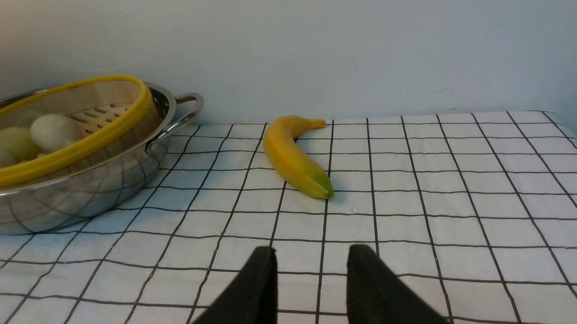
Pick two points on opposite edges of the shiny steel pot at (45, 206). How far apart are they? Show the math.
Actual size: about 24.4 cm
Edges: (8, 233), (200, 95)
Size in the image = sqrt((200 - 8)^2 + (233 - 95)^2) = 236 px
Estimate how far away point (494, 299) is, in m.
0.304
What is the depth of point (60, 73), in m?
0.567
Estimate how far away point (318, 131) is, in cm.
56.8
